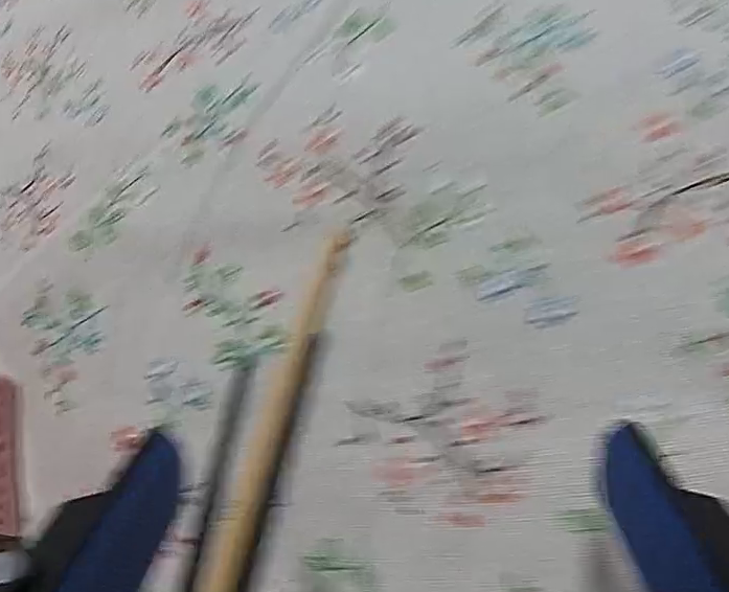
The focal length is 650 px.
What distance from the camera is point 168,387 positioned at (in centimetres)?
22.3

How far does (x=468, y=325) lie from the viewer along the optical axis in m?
0.197

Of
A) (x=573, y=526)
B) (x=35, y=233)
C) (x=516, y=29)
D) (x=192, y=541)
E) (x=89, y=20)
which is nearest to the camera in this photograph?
(x=573, y=526)

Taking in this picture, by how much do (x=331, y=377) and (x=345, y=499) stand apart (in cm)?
4.0

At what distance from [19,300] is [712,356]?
0.271 metres

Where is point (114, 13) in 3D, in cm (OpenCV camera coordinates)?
(-13.4, -14.8, 30.0)

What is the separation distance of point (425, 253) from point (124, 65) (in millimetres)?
184

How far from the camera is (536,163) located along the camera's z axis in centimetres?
20.2

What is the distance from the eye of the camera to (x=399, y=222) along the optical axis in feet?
0.702

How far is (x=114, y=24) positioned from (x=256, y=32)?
94 mm

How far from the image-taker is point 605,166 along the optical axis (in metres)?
0.194

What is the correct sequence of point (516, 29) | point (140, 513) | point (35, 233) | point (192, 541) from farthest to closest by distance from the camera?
point (35, 233), point (516, 29), point (192, 541), point (140, 513)

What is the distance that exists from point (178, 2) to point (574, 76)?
19.8 centimetres

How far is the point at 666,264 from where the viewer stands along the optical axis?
0.592 ft

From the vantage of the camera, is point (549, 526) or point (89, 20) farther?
point (89, 20)

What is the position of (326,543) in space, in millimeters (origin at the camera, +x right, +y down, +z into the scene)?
(-12, 75, 187)

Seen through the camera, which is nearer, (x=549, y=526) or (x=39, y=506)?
(x=549, y=526)

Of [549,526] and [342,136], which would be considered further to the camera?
[342,136]

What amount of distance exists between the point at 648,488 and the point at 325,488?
0.120m

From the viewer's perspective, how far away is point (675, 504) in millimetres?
84

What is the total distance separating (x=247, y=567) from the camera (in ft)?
0.626

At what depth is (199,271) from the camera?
9.23 inches

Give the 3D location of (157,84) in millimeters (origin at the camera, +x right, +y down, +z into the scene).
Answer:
(-95, -95, 271)
